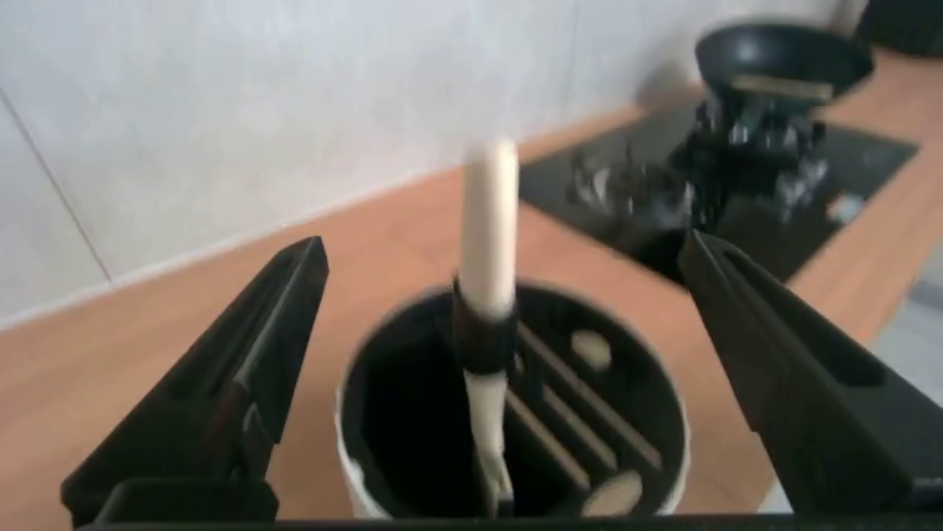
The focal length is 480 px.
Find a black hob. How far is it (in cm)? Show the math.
Location: (768, 183)
Edges: (532, 162), (850, 220)
Apparent size = sqrt((850 - 532)**2 + (220 - 162)**2) = 323 px
True size ~ 49.4 cm
Distance from the camera = focal length * true size / apparent size = 480 * 49.4 / 323 = 73.4 cm
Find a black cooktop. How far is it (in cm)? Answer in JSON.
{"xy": [865, 157], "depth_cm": 84.6}
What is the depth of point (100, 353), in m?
0.470
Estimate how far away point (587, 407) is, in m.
0.189
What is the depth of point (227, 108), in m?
0.557
